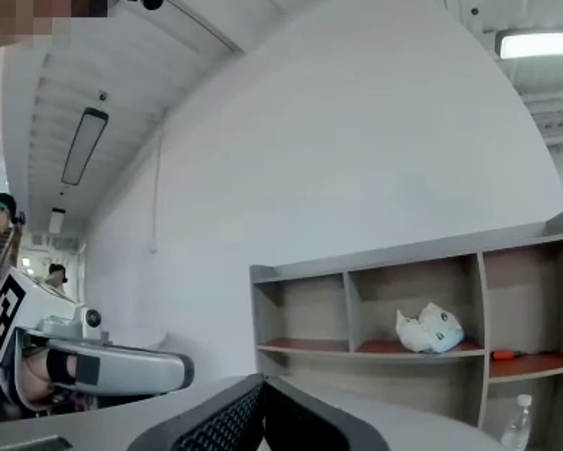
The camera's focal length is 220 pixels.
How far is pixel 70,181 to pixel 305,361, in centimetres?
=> Close to 269.4 cm.
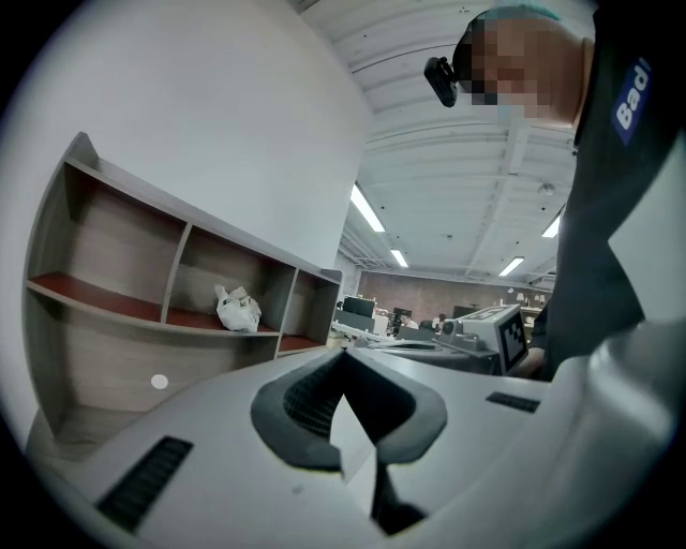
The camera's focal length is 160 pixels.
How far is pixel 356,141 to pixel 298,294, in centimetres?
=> Close to 113.3 cm.
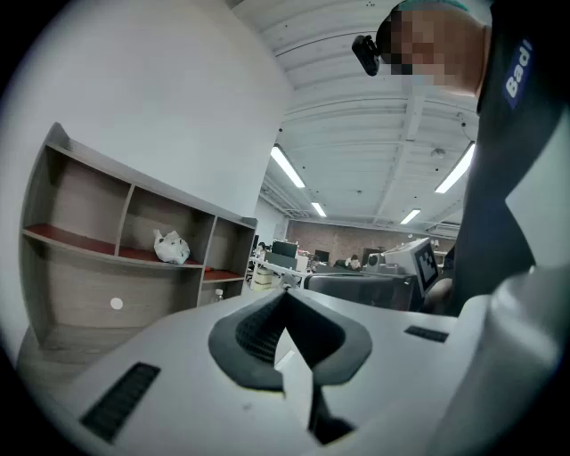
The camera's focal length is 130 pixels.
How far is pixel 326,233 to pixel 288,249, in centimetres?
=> Close to 287.3 cm.
